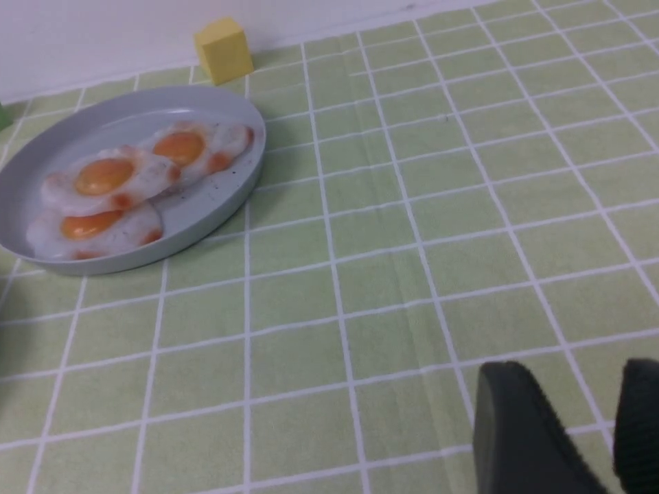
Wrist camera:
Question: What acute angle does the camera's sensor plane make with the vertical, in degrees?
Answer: Around 43°

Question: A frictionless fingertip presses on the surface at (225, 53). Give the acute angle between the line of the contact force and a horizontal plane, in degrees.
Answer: Around 2°

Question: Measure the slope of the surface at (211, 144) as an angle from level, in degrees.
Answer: Around 6°

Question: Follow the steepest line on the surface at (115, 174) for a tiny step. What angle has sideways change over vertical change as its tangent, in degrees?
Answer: Around 78°

